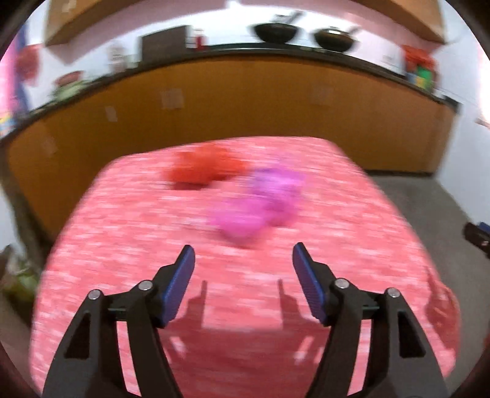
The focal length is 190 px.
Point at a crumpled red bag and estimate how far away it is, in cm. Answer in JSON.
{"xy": [205, 167], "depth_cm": 25.1}
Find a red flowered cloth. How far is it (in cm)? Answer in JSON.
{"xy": [122, 245], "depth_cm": 19.7}
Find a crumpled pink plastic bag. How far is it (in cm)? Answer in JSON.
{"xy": [260, 205], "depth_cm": 19.5}
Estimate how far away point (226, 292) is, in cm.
15.8
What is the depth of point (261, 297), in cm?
15.4
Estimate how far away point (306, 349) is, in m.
0.111
